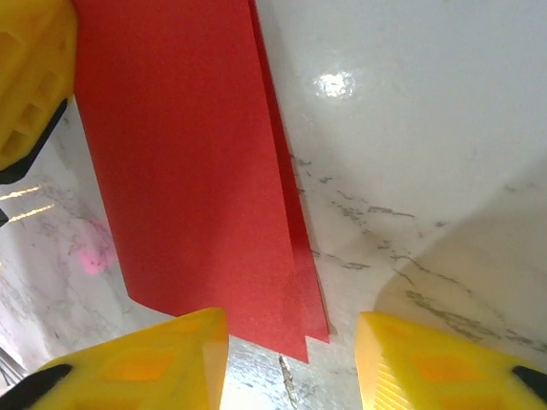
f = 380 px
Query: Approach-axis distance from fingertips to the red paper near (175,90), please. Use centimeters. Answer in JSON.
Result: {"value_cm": 3.8}
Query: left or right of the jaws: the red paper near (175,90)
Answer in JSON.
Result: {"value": "left"}
